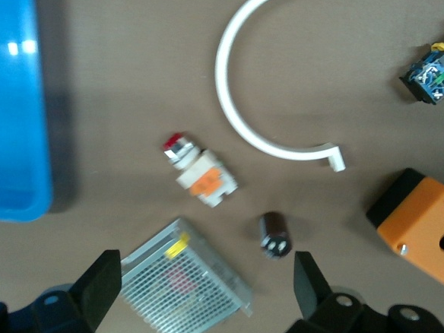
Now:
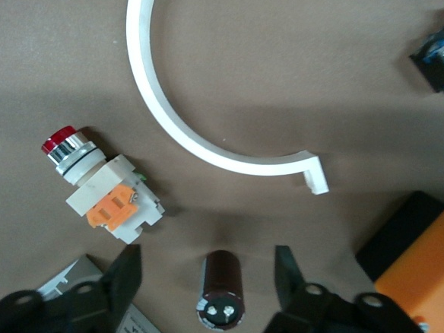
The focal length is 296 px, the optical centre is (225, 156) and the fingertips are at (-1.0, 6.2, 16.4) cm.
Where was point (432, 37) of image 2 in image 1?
[413, 66]
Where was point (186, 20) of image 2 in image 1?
[250, 60]
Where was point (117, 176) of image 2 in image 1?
[211, 162]
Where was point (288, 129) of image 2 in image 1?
[317, 129]
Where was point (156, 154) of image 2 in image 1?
[229, 148]
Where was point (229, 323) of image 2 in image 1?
[282, 254]
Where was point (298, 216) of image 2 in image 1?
[324, 186]
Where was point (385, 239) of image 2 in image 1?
[385, 200]
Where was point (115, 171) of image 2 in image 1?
[209, 160]
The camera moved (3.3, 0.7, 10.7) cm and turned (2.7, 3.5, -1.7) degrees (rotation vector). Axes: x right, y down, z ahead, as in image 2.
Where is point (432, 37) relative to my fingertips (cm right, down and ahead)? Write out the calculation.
Match in image 1: (413, 66)
Lens distortion: small
Corrected for the turn = (413, 66) rotated by (-2.7, -3.5, 1.7) degrees = (389, 89)
Shift in y = 89 − 37 = 52 px
Pixels from centre = 89 − 156 = -67 px
Depth = (focal length × move down − pixels from centre × move ahead) / shift = (296 × 0.7 − (-67) × 10.7) / 52 = (207.2 − (-716.9)) / 52 = 924.1 / 52 = 17.8 cm
Right of the camera ≈ 12.6 cm
Down from the camera ≈ -7.2 cm
From the fingertips = (right, down, depth) − fingertips = (12.6, -7.2, 17.8) − (-1.0, 6.2, 16.4) = (13.6, -13.4, 1.4) cm
Would closing now pinch that exact spot? no
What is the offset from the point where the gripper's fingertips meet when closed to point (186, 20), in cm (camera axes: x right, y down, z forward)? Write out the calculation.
Match in image 1: (250, 60)
Lens distortion: small
Corrected for the turn = (250, 60) rotated by (-2.7, -3.5, 1.7) degrees = (234, 76)
Shift in y = 76 − 20 = 56 px
Pixels from centre = 76 − 156 = -80 px
Depth = (focal length × move down − pixels from centre × move ahead) / shift = (296 × 0.7 − (-80) × 10.7) / 56 = (207.2 − (-856)) / 56 = 1063.2 / 56 = 19.0 cm
Right of the camera = (x − centre x) × depth / focal length = (186 − 225) × 19.0 / 296 = -2.5 cm
Down from the camera = (y − centre y) × depth / focal length = (20 − 156) × 19.0 / 296 = -8.7 cm
From the fingertips = (right, down, depth) − fingertips = (-2.5, -8.7, 19.0) − (-1.0, 6.2, 16.4) = (-1.5, -14.9, 2.6) cm
Would closing now pinch that exact spot? no
